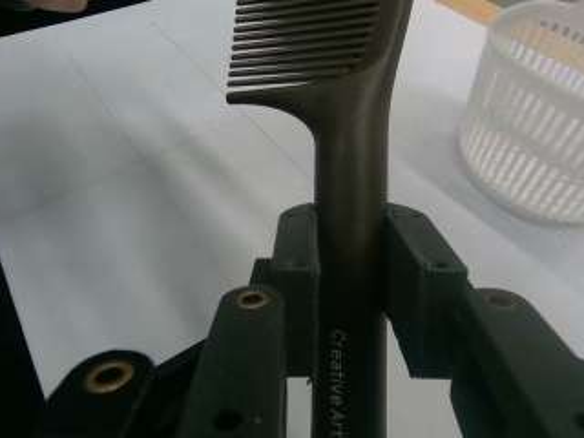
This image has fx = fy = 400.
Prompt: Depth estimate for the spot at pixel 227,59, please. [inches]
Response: 15.5 inches

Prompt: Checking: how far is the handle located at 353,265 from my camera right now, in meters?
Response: 0.085 meters

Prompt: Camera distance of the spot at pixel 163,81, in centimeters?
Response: 37.2 centimeters

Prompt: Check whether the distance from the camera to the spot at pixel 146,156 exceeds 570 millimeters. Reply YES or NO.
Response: NO

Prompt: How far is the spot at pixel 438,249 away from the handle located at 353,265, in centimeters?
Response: 1.9 centimeters

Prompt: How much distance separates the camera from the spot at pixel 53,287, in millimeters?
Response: 246 millimeters

